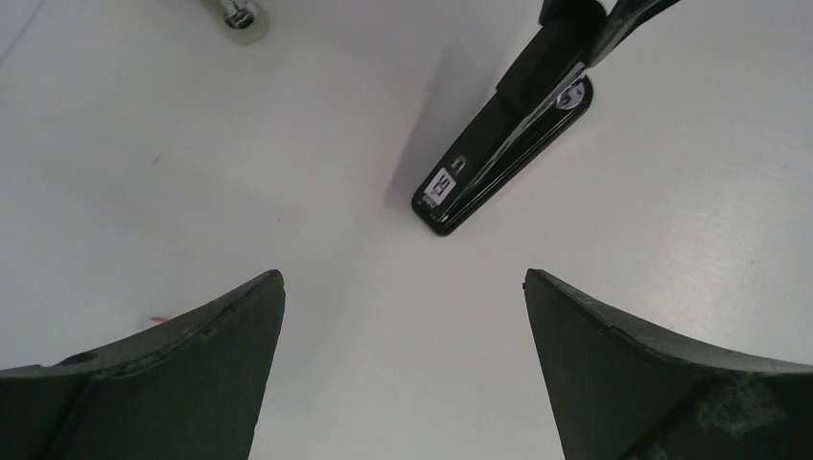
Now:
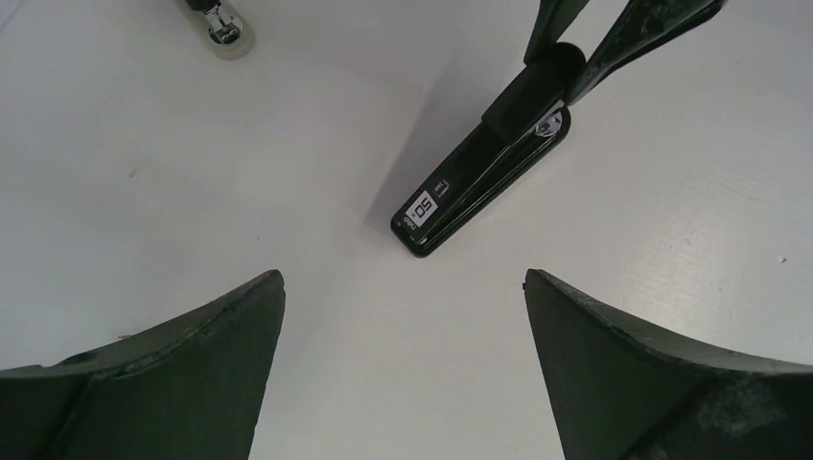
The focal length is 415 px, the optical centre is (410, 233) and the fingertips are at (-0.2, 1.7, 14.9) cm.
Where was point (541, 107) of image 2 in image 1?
[560, 70]
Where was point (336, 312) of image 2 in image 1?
[356, 294]
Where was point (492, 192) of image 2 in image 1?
[512, 168]
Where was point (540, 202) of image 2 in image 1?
[561, 178]
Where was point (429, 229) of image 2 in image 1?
[448, 207]
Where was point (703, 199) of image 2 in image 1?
[733, 169]
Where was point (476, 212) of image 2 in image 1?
[498, 189]
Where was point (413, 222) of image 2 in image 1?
[432, 201]
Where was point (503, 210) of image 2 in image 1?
[525, 186]
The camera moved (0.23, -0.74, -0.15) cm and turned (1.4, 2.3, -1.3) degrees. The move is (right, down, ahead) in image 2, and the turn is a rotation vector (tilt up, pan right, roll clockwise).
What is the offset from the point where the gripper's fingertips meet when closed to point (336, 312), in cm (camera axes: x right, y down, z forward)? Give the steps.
Same point in image 1: (356, 294)
Lens distortion: small
Without the rotation = (356, 294) rotated by (-1.4, -2.3, 1.3) degrees = (337, 303)
Disparity in y = 303 - 312 = -9 px, too small to triangulate
Depth ≈ 28.5 cm
Right of the camera = (x - centre x) × depth / focal length = (336 - 410) × 28.5 / 415 = -5.1 cm
Down from the camera = (y - centre y) × depth / focal length = (312 - 233) × 28.5 / 415 = 5.4 cm
From the fingertips = (right, down, depth) - fingertips = (-5.1, 5.4, 28.5) - (-0.2, 1.7, 14.9) = (-4.9, 3.7, 13.6) cm
Between the fingers? no
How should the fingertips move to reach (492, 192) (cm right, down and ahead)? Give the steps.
Same point in image 1: (512, 168)
Lens distortion: small
Without the rotation = (512, 168) rotated by (-1.4, -2.3, 1.3) degrees = (495, 181)
Disparity in y = 181 - 192 = -11 px
Pixels from centre = 181 - 233 = -52 px
Depth = (focal length × move down - pixels from centre × move ahead) / disparity = (415 × (-0.74) - (-52) × (-0.15)) / (-11) = (-307.1 - 7.8) / (-11) = -314.9 / (-11) = 28.6 cm
Right of the camera = (x - centre x) × depth / focal length = (492 - 410) × 28.6 / 415 = 5.7 cm
Down from the camera = (y - centre y) × depth / focal length = (192 - 233) × 28.6 / 415 = -2.8 cm
From the fingertips = (right, down, depth) - fingertips = (5.7, -2.8, 28.6) - (-0.2, 1.7, 14.9) = (5.9, -4.5, 13.7) cm
Between the fingers? no
